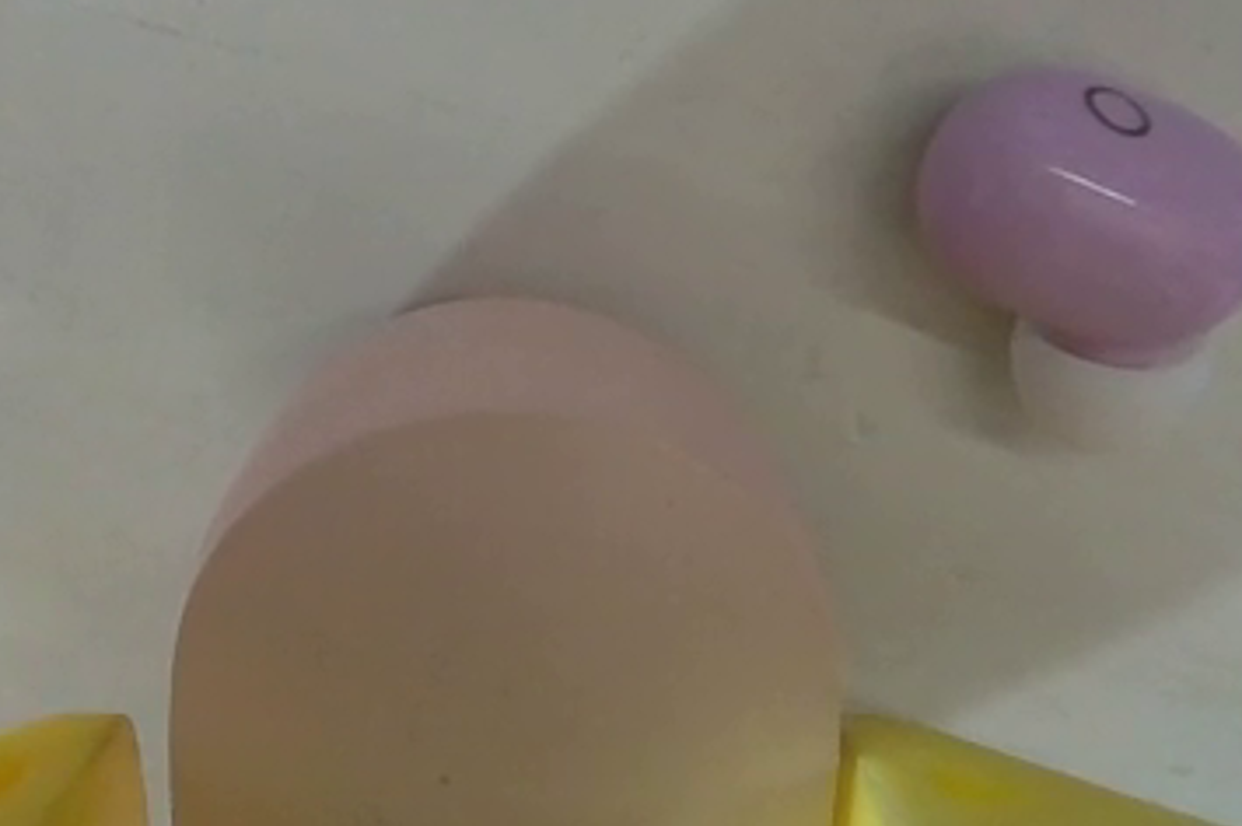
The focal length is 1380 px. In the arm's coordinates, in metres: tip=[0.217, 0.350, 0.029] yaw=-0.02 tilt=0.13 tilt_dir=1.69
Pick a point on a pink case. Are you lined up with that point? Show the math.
Pink case: pixel (498, 610)
Spot straight below the gripper: (474, 785)
Offset right in the picture ≈ 0.002 m
Offset up in the picture ≈ 0.020 m
Picture right, in the arm's axes = (cos(yaw), sin(yaw)) = (cos(-0.02), sin(-0.02)) = (1.000, -0.020)
Picture up, in the arm's axes = (-sin(yaw), cos(yaw)) = (0.020, 1.000)
Move = offset right · picture right + offset up · picture up = 0.002 · (1.000, -0.020) + 0.020 · (0.020, 1.000) = (0.002, 0.020) m
New position = tip + move = (0.217, 0.350) + (0.002, 0.020) = (0.219, 0.370) m
Length of the move = √(0.002² + 0.020²) = 0.02010 m
Lined up (within 0.02 m)? 0.02010 ≥ 0.02, so no
